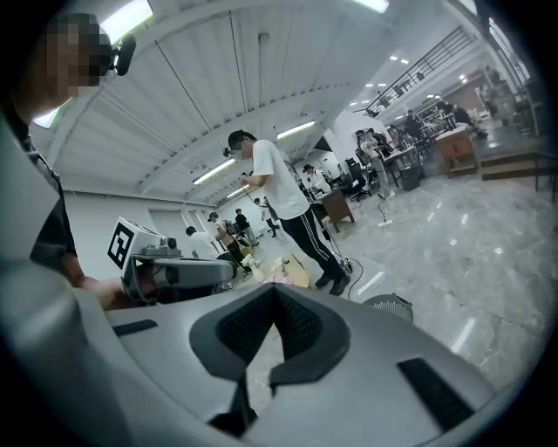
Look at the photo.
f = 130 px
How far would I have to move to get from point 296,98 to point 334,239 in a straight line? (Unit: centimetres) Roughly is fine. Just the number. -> 303
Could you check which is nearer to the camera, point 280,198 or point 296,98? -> point 280,198
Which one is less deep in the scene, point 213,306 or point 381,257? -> point 213,306
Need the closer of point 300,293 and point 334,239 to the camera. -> point 300,293
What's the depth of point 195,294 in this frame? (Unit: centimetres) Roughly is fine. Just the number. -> 16
